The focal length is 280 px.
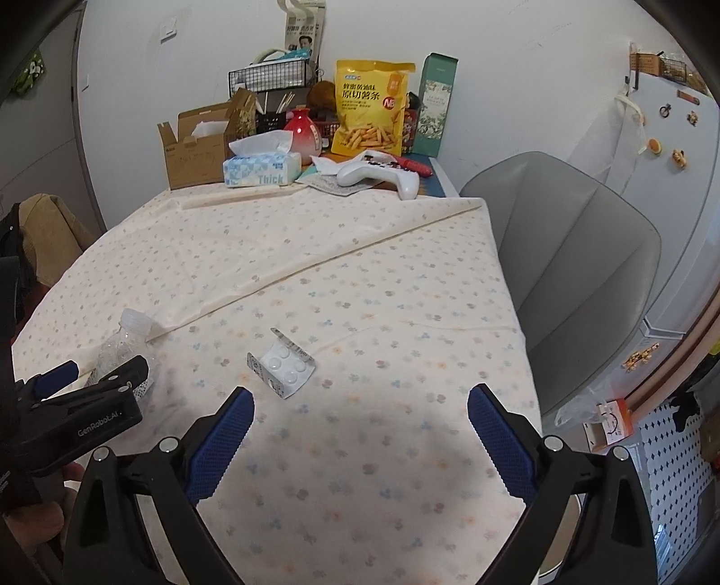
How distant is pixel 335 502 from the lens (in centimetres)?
14.4

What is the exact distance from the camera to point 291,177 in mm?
464

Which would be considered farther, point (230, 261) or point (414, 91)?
point (414, 91)

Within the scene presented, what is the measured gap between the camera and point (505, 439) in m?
0.075

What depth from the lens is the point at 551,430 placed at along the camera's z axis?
78.9 centimetres

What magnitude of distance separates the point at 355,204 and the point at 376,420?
33.7cm

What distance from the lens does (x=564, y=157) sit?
700 mm

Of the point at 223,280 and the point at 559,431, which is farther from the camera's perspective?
the point at 559,431

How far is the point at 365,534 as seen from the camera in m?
0.129

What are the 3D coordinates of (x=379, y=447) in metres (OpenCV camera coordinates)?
(0.014, 0.095, 0.174)

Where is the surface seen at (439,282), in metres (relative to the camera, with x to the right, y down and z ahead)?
(0.091, -0.030, 0.303)

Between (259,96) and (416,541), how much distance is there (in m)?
0.982

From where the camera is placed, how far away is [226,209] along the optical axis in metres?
0.400

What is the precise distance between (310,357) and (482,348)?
15.6cm

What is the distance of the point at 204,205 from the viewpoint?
40.4 centimetres

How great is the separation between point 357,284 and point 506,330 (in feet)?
0.541

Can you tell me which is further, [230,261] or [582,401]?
[582,401]

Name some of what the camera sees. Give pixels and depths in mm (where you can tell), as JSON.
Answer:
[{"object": "grey padded chair", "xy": [567, 266], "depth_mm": 421}, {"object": "bottle", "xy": [119, 347]}]
